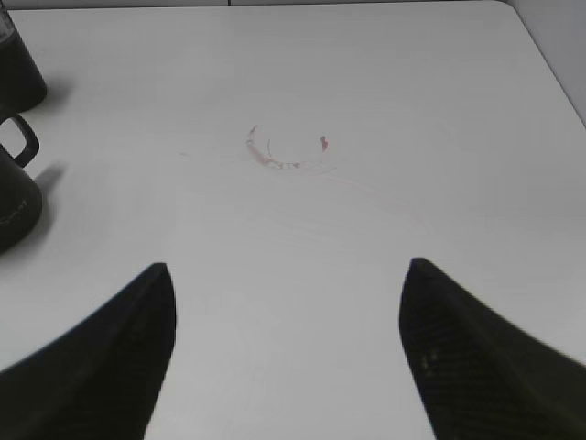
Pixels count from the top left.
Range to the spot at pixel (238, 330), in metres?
0.337 m.
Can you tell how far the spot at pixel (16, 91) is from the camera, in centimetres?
47.9 cm.
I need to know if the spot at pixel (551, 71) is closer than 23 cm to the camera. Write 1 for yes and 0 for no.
0
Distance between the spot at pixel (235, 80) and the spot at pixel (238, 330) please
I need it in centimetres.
30.1 cm.
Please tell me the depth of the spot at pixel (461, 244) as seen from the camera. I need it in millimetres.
379 mm.
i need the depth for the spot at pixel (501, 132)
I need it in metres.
0.460 m.
